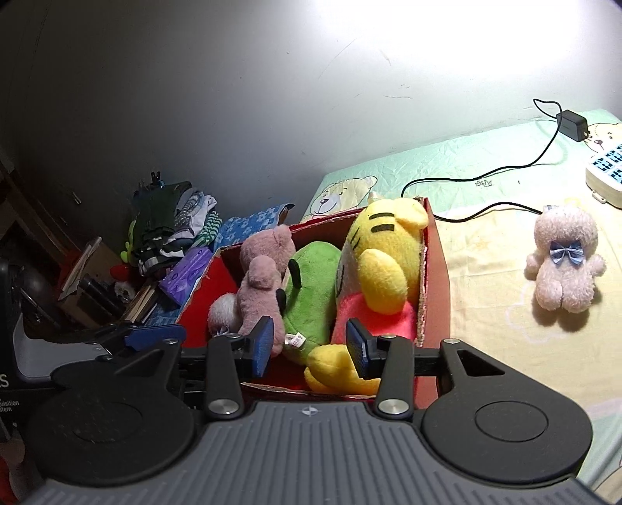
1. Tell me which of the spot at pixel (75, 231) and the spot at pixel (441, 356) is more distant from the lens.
The spot at pixel (75, 231)
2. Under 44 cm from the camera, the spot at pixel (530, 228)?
Yes
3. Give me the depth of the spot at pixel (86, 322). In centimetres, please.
93.1 cm
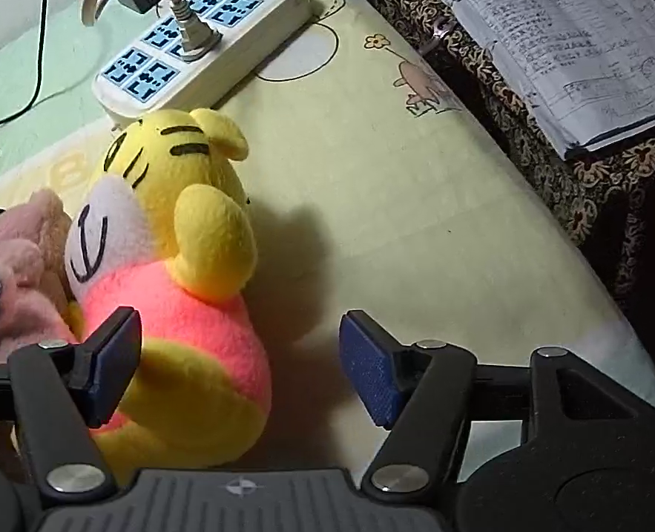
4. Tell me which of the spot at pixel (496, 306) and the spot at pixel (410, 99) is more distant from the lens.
The spot at pixel (410, 99)
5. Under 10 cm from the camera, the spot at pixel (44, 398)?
Yes
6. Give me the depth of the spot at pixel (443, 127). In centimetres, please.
30.4 cm
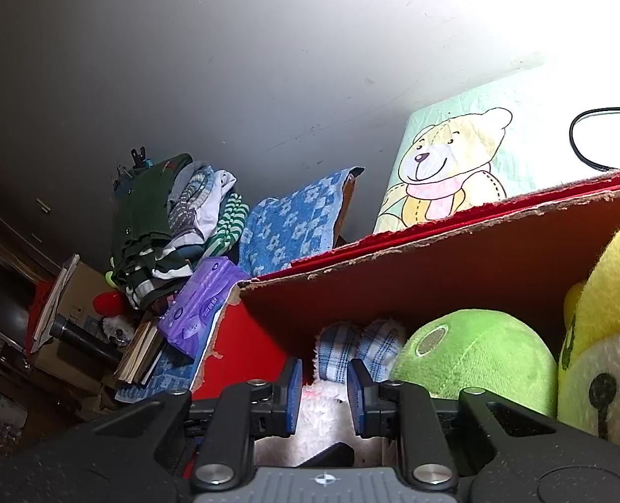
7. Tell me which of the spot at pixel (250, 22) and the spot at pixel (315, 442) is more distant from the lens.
The spot at pixel (250, 22)
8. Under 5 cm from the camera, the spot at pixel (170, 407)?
No
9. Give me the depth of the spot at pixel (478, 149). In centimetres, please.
37.1 cm
